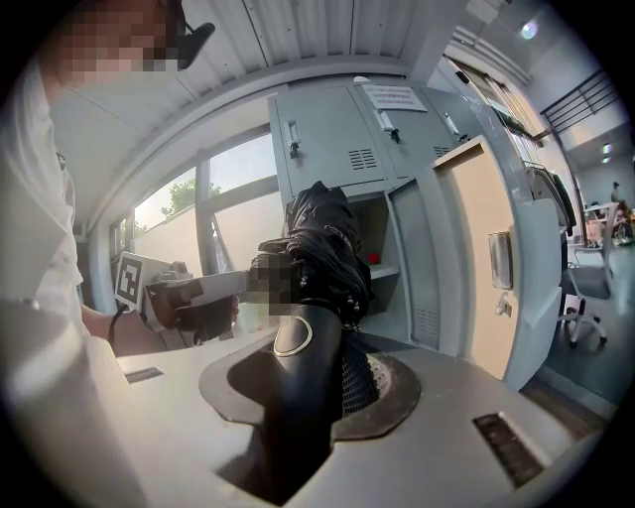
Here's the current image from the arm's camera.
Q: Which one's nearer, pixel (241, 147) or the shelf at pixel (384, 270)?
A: The shelf at pixel (384, 270) sits closer.
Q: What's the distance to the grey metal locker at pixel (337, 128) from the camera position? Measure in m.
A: It's about 0.38 m away.
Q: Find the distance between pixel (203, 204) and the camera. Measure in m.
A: 1.20 m or so.
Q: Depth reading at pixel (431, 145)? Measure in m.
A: Maybe 0.36 m.
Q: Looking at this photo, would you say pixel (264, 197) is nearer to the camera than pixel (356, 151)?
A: No
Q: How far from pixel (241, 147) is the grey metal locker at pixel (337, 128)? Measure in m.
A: About 1.37 m, straight-line.
